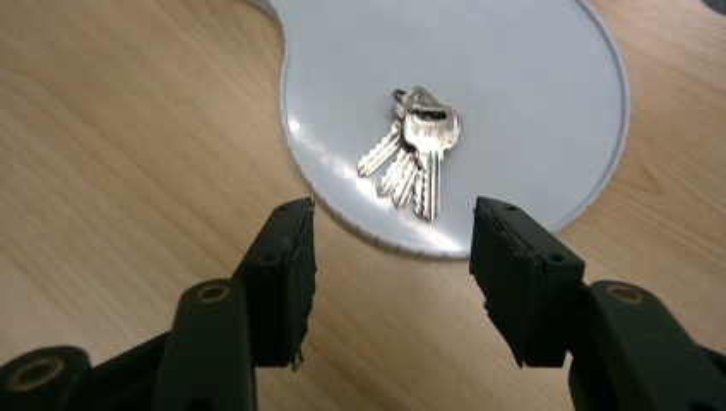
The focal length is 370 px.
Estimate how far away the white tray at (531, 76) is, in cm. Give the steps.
Actual size ≈ 16.2 cm
Edge pixels: (285, 129), (627, 129)
Apparent size = 627 − 285 = 342 px
Distance = focal length × actual size / apparent size = 370 × 16.2 / 342 = 17.5 cm
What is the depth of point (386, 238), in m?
0.17
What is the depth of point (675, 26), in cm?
19.8
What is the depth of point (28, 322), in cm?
17.8
